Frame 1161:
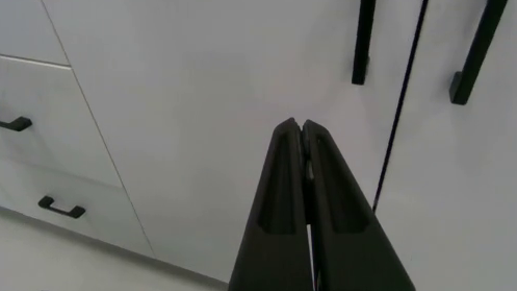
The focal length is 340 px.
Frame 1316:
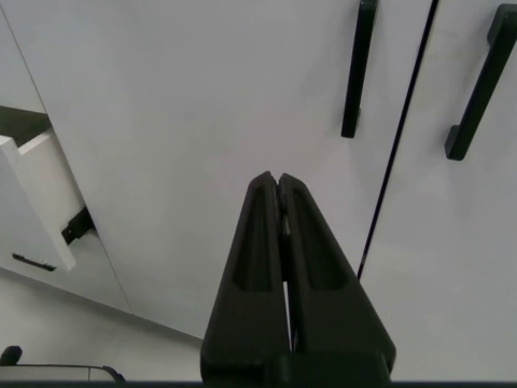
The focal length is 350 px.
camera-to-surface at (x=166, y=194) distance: 41.1 centimeters
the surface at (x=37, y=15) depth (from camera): 32.6 centimeters
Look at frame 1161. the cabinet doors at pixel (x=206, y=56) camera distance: 33.0 centimeters
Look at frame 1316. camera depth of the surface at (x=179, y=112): 33.1 centimeters
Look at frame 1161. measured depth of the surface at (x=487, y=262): 32.5 centimeters
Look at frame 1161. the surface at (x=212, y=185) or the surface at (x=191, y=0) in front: the surface at (x=191, y=0)
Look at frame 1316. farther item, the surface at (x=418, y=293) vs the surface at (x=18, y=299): the surface at (x=18, y=299)
